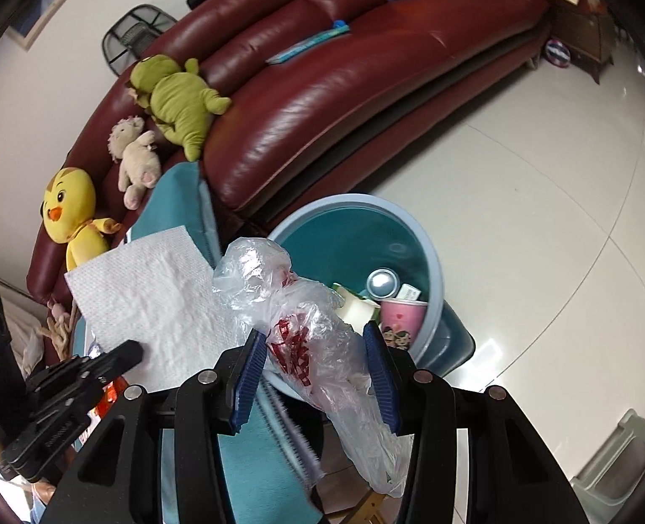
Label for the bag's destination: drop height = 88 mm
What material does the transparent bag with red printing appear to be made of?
Thin plastic
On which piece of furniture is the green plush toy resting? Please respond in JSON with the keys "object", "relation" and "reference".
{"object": "green plush toy", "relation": "on", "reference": "red sofa"}
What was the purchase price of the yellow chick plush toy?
The price of the yellow chick plush toy cannot be determined from the photo.
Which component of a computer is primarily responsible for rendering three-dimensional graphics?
The graphics processing unit (GPU)
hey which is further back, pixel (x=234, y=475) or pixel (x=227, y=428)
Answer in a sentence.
Pixel (x=234, y=475) is further away.
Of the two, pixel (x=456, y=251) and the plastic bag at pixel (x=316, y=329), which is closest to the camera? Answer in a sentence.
That's the plastic bag at pixel (x=316, y=329).
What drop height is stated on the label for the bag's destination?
The stated drop height is 88 mm.
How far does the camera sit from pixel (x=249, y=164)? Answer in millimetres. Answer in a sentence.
The depth is 531 mm.
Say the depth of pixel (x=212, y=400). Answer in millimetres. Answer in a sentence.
That's 66 mm.
